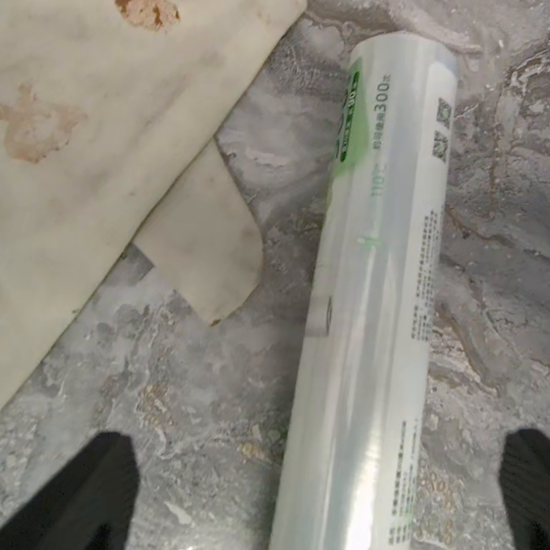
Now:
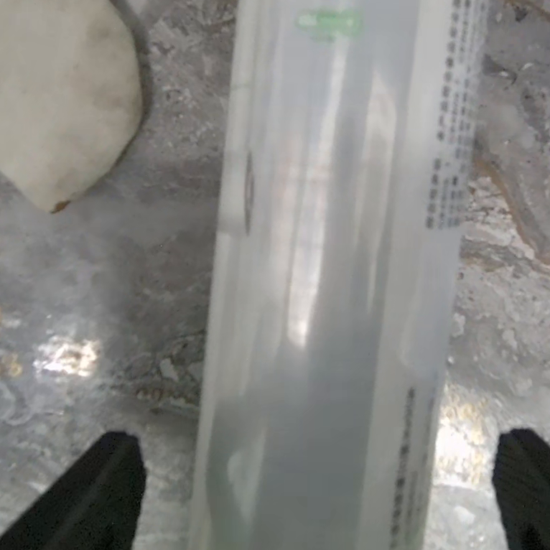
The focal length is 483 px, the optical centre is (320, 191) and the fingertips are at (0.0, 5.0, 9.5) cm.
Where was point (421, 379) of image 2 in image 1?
[409, 417]
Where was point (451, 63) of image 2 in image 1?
[422, 262]
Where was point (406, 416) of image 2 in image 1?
[401, 436]
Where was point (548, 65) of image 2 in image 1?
[483, 264]
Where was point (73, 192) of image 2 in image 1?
[223, 315]
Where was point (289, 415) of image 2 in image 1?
[343, 431]
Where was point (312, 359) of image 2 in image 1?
[355, 397]
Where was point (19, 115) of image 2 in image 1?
[204, 272]
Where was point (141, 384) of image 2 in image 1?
[240, 440]
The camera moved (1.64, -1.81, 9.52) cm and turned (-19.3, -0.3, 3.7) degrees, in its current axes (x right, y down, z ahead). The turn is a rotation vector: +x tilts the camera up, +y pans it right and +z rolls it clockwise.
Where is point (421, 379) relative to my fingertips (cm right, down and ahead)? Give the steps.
In image 1: (409, 417)
Lens distortion: small, but non-square pixels can throw off triangulation
Depth by eye ≈ 8.2 cm
Right of the camera ≈ 1.7 cm
Down from the camera ≈ 3.0 cm
From the fingertips = (right, down, depth) - fingertips = (1.7, 3.0, 8.2) - (0.0, 5.0, 9.5) = (1.7, -2.0, -1.3) cm
Is that point where the fingertips would close? no
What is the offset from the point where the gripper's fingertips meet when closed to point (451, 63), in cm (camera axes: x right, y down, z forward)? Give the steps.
In image 1: (422, 262)
Lens distortion: small, but non-square pixels can throw off triangulation
Depth by eye ≈ 7.9 cm
Right of the camera = (x - centre x) · depth / focal length = (451 - 320) · 7.9 / 483 = 2.1 cm
Down from the camera = (y - centre y) · depth / focal length = (63 - 191) · 7.9 / 483 = -2.1 cm
From the fingertips = (right, down, depth) - fingertips = (2.1, -2.1, 7.9) - (0.0, 5.0, 9.5) = (2.1, -7.1, -1.6) cm
Is that point where the fingertips would close? no
